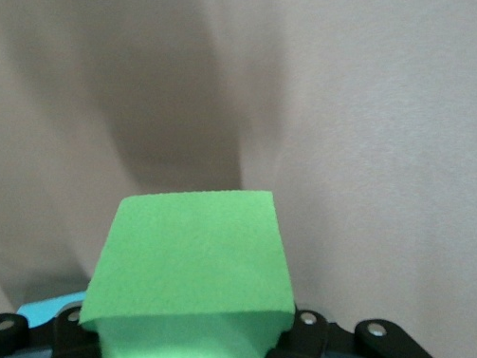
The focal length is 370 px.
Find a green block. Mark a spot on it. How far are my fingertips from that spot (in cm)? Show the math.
Where the fingertips would meet: pixel (202, 294), depth ≈ 16.4 cm
Green block: pixel (190, 300), depth ≈ 10.4 cm
Ahead = object depth - fingertip depth = 10.4 - 16.4 = -6.0 cm
Right of the fingertips ≈ 0.0 cm
Down from the fingertips ≈ -2.1 cm
Distance = √(ahead² + right² + down²) = √((-6.0)² + 0.0² + (-2.1)²) = 6.4 cm
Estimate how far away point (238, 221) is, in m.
0.13
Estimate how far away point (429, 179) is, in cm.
19.4
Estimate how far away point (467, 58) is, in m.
0.17
